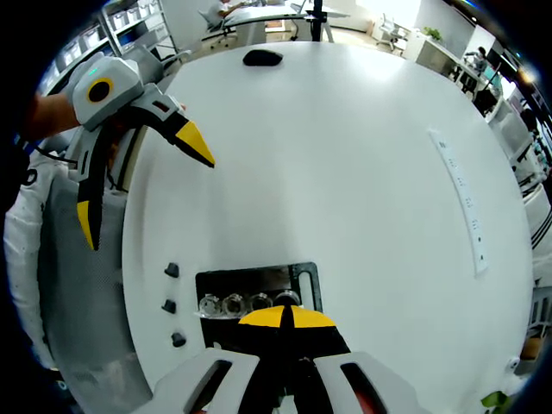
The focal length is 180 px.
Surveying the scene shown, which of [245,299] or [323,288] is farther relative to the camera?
[323,288]

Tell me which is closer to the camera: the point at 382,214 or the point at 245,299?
the point at 245,299

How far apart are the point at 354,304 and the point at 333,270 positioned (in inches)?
1.93

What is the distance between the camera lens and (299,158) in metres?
0.234

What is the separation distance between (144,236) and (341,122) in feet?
1.147

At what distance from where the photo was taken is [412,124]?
259 millimetres

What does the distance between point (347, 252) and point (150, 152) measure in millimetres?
358

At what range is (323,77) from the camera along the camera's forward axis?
297mm

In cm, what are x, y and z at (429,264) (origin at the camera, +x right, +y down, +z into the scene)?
(20.1, 6.0, 18.8)

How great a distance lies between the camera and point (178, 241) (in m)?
0.206

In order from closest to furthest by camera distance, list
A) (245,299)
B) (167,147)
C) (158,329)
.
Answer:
(245,299), (158,329), (167,147)

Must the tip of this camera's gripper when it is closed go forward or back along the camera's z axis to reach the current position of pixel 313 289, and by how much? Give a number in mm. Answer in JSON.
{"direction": "forward", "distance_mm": 60}

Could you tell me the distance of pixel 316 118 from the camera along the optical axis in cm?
25.6

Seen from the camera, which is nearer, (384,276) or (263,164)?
(384,276)

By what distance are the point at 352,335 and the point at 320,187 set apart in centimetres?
18.2

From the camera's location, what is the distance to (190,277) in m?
0.193

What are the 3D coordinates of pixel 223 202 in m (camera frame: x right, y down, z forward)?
(-0.075, -0.023, 0.218)

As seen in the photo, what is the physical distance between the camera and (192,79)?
319mm

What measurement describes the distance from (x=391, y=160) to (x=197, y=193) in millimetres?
283

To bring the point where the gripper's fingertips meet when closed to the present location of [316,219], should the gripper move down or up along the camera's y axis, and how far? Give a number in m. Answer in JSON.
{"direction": "up", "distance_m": 0.063}

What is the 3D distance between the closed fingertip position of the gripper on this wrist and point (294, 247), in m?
0.082

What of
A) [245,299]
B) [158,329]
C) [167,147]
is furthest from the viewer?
[167,147]

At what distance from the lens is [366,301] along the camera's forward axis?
0.594 feet

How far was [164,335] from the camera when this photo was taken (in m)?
0.169

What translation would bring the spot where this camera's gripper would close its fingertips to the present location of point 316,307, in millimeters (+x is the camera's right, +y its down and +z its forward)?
(30, 31, 53)

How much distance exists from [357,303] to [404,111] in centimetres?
37.2

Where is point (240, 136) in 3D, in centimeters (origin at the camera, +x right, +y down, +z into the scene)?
(-6.5, -12.6, 24.8)
